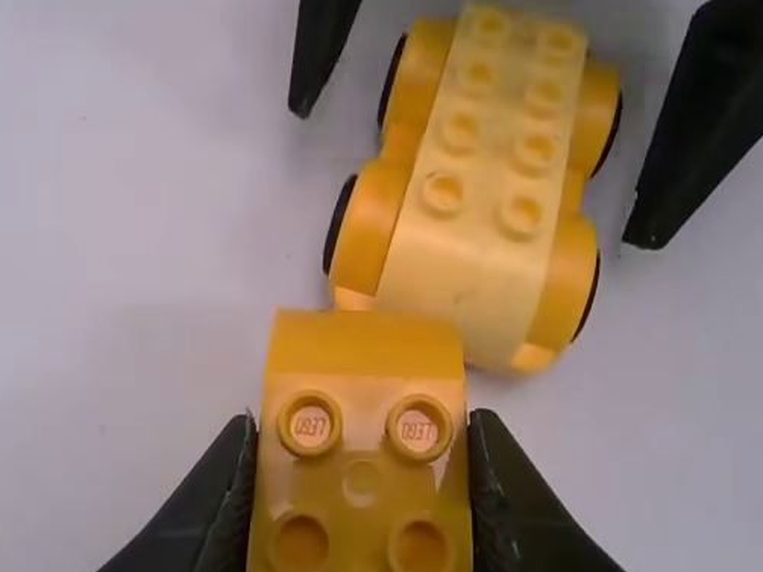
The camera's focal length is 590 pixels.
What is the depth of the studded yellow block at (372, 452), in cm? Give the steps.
True size ≈ 3.1 cm
Opposite edges: (258, 452), (466, 452)
Size in pixels = 466 - 258 = 208 px
Depth = focal length * true size / size in pixels = 590 * 3.1 / 208 = 8.8 cm
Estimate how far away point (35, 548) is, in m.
0.129
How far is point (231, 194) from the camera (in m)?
0.168
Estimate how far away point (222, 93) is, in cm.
18.3
